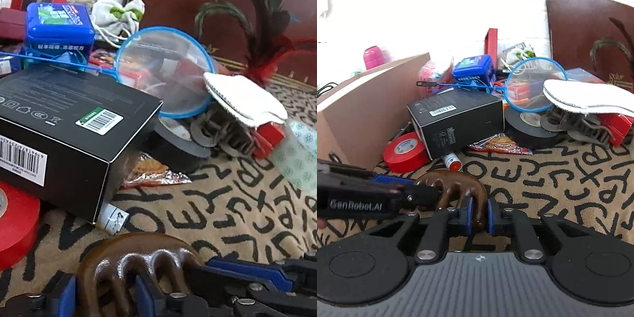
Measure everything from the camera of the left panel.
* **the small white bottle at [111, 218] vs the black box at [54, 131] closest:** the black box
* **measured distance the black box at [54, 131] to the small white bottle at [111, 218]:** 0.06 meters
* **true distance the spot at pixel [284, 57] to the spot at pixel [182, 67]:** 0.25 meters
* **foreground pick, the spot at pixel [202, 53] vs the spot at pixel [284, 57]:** the spot at pixel [202, 53]
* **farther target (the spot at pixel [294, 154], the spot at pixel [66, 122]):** the spot at pixel [294, 154]
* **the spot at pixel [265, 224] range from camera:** 0.25 meters
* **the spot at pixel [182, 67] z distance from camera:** 0.29 meters
